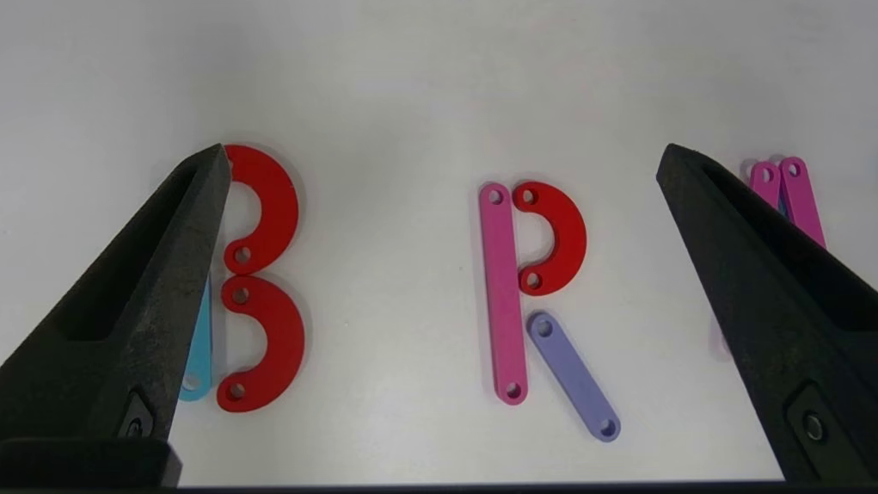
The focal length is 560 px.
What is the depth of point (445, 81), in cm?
34.6
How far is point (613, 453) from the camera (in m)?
0.335
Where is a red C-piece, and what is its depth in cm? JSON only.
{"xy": [543, 200], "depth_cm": 34.3}
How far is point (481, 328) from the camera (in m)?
0.331
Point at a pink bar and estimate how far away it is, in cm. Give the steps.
Location: (497, 215)
Endpoints: (493, 182), (512, 404)
Apparent span = √((512 − 493)² + (404 − 182)²) = 223 px
Real span ≈ 13.2 cm
Depth = focal length × real span / apparent span = 560 × 13.2 / 223 = 33.1 cm
